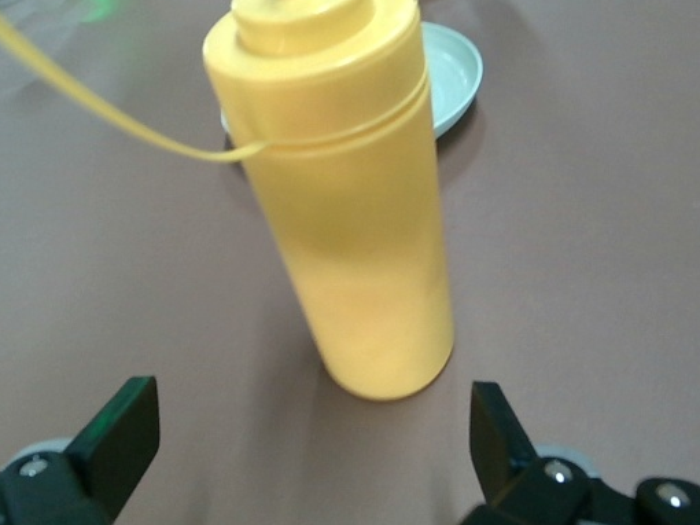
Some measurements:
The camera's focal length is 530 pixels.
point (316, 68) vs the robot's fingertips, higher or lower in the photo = higher
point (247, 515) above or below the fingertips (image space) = below
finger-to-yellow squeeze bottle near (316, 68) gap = 10 centimeters
